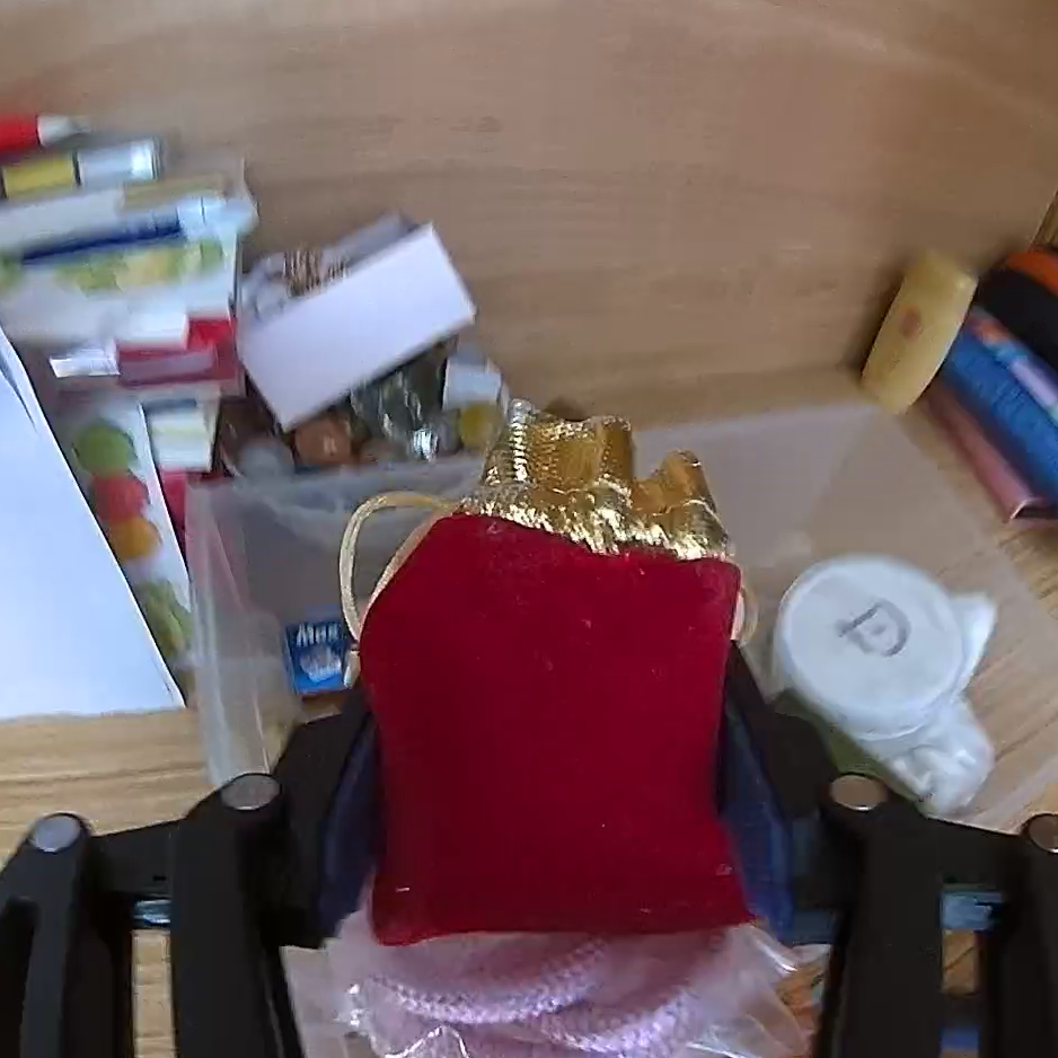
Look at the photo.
Direction check: does moving the white jar to the red velvet pouch mean going left or right in the image? -> left
Taking the white jar as the reference, is the red velvet pouch farther or closer from the camera's point of view? -> closer
Is the red velvet pouch narrow enough for a 3 inches grip? -> yes
